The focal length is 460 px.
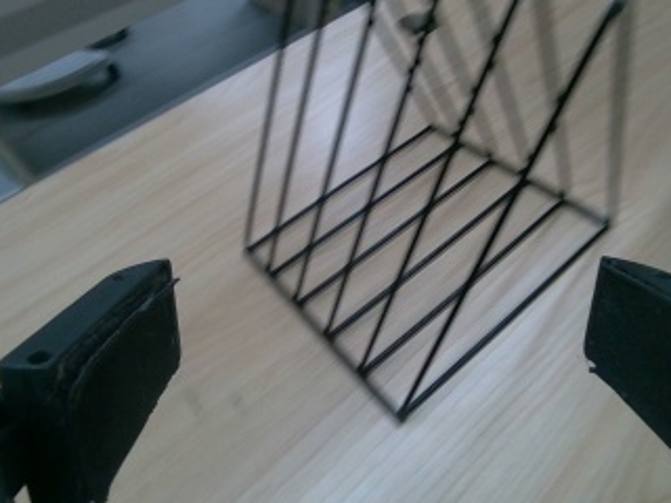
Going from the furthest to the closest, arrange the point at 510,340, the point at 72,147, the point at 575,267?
1. the point at 72,147
2. the point at 575,267
3. the point at 510,340

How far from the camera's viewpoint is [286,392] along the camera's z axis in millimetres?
259

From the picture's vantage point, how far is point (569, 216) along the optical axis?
0.309 m

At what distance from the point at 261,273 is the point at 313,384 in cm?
9.0

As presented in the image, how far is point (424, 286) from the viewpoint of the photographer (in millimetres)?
290

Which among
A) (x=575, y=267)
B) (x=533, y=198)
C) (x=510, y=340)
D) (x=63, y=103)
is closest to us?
(x=510, y=340)

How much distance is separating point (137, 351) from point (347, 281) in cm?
22.7

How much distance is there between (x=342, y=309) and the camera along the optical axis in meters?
0.288

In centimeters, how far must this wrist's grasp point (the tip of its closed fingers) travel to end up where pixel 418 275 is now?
18.8

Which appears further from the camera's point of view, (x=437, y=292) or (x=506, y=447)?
(x=437, y=292)

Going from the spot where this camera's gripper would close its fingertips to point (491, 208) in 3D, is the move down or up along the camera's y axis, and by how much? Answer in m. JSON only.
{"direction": "up", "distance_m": 0.038}

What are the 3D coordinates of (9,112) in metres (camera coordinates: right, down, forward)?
(-1.187, -0.508, 1.632)

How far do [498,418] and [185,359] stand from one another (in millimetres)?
183

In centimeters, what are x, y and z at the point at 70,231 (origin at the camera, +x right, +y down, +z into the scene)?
(-21.3, -1.6, 36.2)

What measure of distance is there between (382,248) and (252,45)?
1.638 m

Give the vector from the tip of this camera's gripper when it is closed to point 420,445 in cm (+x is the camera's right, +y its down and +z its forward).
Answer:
(3.5, 9.2, 11.9)

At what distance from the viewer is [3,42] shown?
1070 millimetres

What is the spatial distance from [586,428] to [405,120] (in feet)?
0.889

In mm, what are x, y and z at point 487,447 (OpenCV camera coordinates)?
(76, 98, 227)

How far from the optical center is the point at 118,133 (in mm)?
1466

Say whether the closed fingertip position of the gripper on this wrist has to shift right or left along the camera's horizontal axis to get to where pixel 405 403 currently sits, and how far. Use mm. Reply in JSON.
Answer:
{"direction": "right", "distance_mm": 27}

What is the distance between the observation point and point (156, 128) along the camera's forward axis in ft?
1.430

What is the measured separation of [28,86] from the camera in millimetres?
1499

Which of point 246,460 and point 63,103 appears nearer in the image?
point 246,460

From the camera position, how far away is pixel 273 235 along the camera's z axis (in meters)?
0.315

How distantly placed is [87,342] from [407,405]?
0.195m

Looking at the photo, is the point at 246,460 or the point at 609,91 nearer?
the point at 246,460
